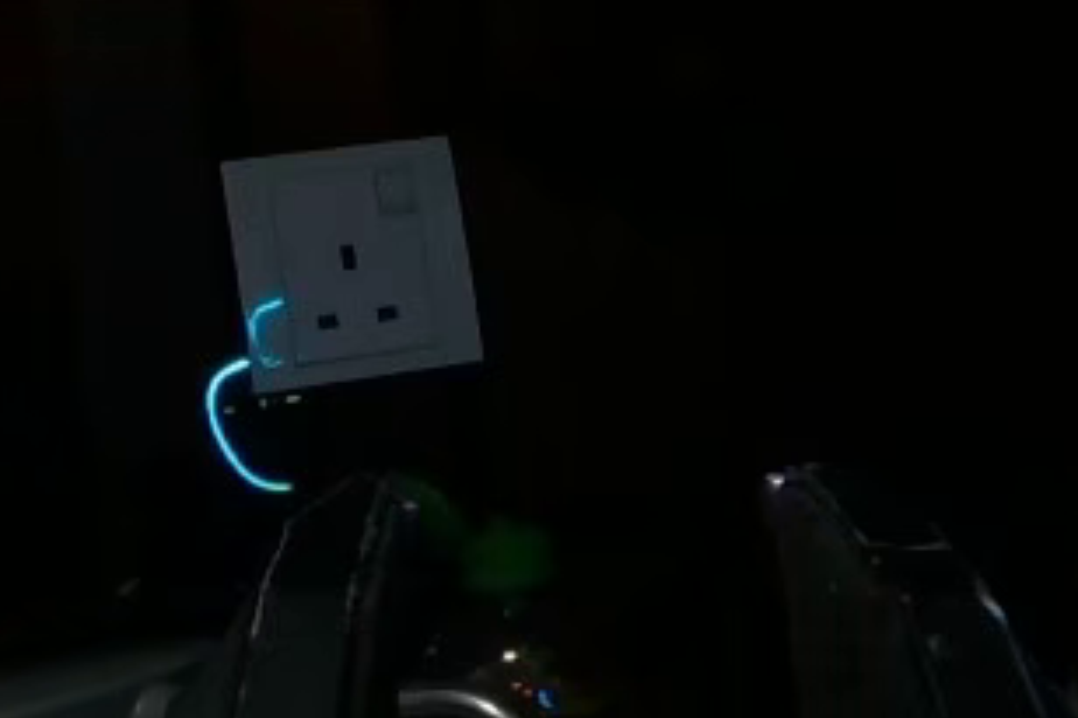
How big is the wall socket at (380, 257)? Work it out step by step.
Physical size: about 8.3 cm
Opposite edges: (239, 278), (465, 246)
Size in pixels = sqrt((465 - 239)^2 + (278 - 246)^2) = 228 px
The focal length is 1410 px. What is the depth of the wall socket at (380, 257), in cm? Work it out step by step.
Distance = focal length * physical size / size in pixels = 1410 * 8.3 / 228 = 51.3 cm
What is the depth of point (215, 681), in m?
0.080
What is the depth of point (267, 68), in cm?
52.2
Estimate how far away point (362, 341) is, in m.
0.511
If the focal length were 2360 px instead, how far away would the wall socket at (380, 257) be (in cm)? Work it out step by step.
Distance = focal length * physical size / size in pixels = 2360 * 8.3 / 228 = 85.9 cm
